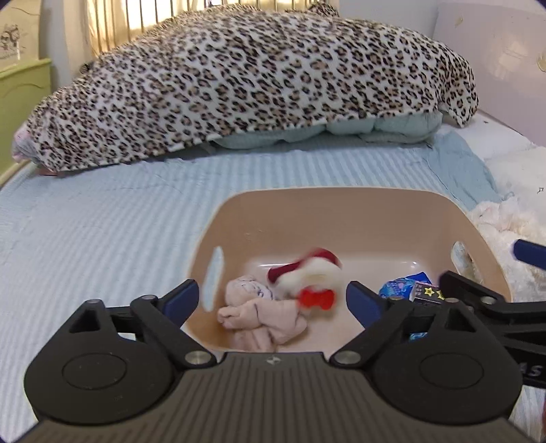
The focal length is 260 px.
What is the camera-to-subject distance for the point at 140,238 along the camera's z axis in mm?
388

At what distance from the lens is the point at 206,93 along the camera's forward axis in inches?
20.35

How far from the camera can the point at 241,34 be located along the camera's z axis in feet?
1.588

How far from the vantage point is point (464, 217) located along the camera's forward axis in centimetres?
24.0

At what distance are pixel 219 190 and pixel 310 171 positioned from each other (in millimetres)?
197

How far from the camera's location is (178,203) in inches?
18.27

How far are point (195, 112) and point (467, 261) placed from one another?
0.598 m

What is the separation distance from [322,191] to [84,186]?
61.9 centimetres

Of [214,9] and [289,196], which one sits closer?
[289,196]

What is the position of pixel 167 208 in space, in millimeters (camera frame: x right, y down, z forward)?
(-201, -25, 455)

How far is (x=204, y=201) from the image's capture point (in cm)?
46.5

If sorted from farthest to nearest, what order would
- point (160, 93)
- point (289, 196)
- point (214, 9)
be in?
point (214, 9) → point (160, 93) → point (289, 196)

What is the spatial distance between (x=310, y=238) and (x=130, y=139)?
531 mm

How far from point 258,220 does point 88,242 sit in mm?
327

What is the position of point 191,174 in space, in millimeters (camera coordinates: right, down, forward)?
(-183, -105, 540)

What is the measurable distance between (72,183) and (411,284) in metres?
0.816

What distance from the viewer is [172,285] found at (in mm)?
320

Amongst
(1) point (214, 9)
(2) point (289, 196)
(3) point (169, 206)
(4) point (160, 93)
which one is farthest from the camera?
(1) point (214, 9)

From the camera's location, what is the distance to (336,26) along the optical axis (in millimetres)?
500

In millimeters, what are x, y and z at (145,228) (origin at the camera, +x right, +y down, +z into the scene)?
(-225, 12, 407)

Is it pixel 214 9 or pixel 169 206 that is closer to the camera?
pixel 169 206

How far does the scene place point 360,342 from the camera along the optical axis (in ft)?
0.217

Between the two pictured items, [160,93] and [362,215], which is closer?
[362,215]
